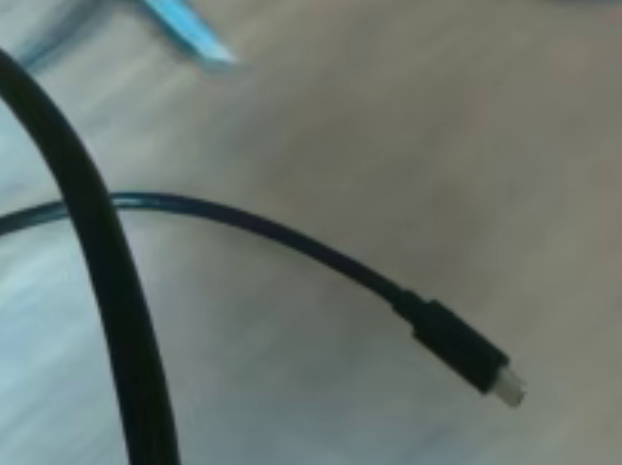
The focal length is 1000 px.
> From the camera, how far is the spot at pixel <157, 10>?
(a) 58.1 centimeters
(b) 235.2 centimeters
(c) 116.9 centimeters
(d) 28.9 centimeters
d
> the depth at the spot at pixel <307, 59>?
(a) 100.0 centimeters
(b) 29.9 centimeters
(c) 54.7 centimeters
b
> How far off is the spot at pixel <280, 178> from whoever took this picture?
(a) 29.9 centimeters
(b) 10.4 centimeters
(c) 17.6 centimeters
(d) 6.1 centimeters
a
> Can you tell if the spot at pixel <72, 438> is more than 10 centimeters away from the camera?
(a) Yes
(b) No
a
